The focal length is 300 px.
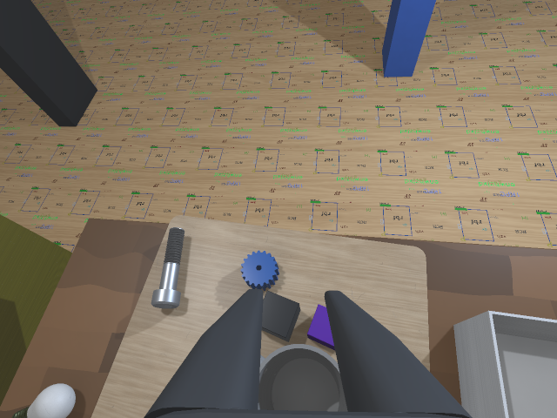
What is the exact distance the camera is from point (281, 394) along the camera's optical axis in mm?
299

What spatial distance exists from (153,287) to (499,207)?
1.297 meters

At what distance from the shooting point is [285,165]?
1.396 metres

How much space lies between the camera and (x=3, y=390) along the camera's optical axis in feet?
1.705

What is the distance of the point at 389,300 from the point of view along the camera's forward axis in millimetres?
336

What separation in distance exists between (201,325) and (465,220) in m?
1.157

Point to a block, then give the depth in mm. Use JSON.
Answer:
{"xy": [279, 315], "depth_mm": 305}

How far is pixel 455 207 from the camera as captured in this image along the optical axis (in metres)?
1.207

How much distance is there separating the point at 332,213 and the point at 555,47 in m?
1.486

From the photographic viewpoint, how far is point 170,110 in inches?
65.82

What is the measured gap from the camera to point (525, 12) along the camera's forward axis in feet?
5.718

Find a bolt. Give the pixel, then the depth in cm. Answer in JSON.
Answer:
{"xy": [170, 273], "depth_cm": 35.2}

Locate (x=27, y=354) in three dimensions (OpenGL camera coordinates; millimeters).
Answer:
(-293, -170, -348)

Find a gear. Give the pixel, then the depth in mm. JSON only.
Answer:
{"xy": [258, 265], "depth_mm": 349}

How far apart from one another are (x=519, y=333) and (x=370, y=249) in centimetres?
15.4

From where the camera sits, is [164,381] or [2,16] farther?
[2,16]

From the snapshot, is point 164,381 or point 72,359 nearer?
point 164,381

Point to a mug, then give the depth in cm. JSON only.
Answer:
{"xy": [300, 380], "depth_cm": 30.3}

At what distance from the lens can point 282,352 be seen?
0.224 m

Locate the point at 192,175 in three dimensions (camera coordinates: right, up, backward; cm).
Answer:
(-40.5, 15.9, -142.7)

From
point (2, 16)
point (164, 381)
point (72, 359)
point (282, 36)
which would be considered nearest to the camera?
point (164, 381)

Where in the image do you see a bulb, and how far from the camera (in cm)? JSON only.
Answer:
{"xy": [50, 403], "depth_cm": 28.9}
